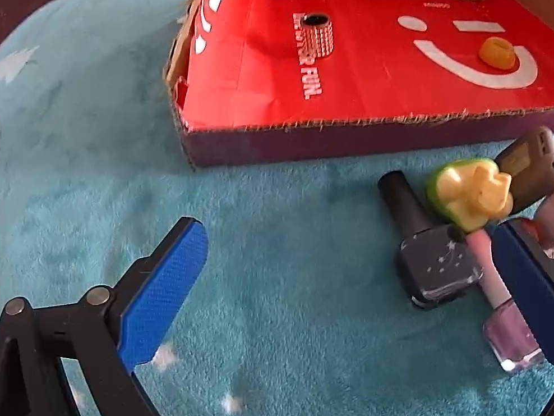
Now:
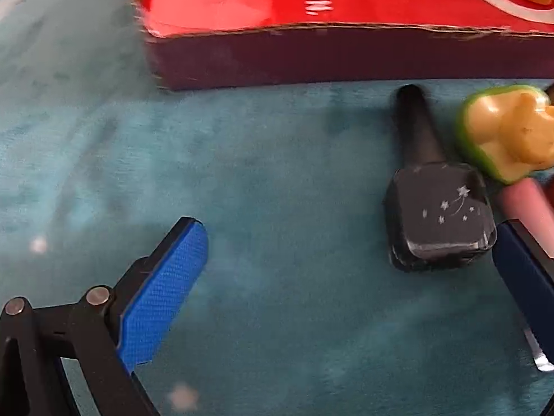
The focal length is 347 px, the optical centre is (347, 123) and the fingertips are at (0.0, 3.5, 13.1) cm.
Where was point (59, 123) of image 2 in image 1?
[96, 191]
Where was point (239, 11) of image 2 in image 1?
[247, 98]
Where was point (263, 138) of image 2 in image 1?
[278, 207]
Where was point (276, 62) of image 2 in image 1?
[286, 147]
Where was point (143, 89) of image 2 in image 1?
[172, 164]
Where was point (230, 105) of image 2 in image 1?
[248, 180]
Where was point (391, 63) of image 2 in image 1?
[376, 143]
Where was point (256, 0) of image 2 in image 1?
[260, 86]
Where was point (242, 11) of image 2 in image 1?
[250, 98]
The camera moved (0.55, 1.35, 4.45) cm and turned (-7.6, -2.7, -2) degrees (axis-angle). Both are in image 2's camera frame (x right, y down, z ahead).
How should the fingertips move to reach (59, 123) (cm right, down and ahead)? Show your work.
In image 1: (96, 191)
Lens distortion: too large to triangulate
Depth ≈ 13.6 cm
Right of the camera ≈ -15.2 cm
Down from the camera ≈ 0.0 cm
Offset = (right, down, depth) - fingertips = (-15.2, 0.0, 13.6) - (0.0, 3.5, 13.1) = (-15.2, -3.5, 0.5) cm
Between the fingers? no
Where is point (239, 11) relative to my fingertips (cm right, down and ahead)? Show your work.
In image 1: (247, 98)
Lens distortion: too large to triangulate
Depth ≈ 17.8 cm
Right of the camera ≈ -6.0 cm
Down from the camera ≈ -6.2 cm
Offset = (right, down, depth) - fingertips = (-6.0, -6.2, 17.8) - (0.0, 3.5, 13.1) = (-6.0, -9.7, 4.7) cm
Between the fingers? no
